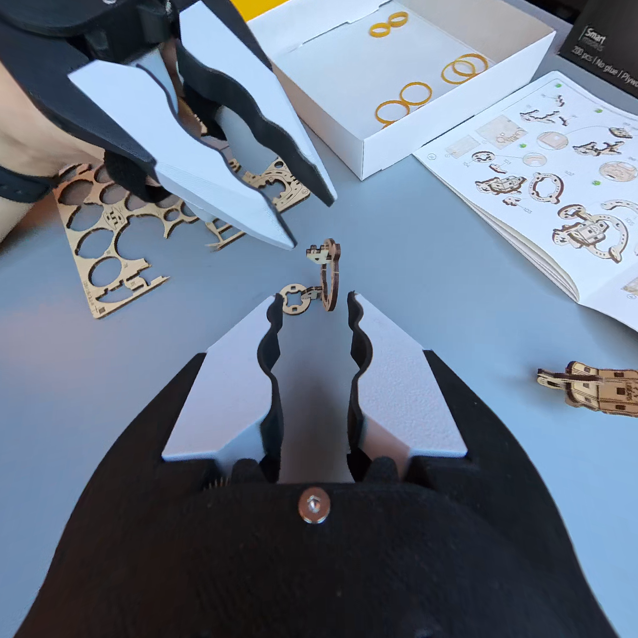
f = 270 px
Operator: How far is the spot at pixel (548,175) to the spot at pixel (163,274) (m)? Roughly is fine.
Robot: about 0.28 m
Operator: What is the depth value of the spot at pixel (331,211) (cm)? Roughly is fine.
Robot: about 20 cm
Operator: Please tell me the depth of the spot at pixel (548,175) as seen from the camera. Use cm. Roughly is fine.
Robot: about 18 cm
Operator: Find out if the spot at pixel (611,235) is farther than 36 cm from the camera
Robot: no
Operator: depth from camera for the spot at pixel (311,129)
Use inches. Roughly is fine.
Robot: about 9 in
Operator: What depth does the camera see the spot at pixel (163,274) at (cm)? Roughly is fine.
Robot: about 20 cm
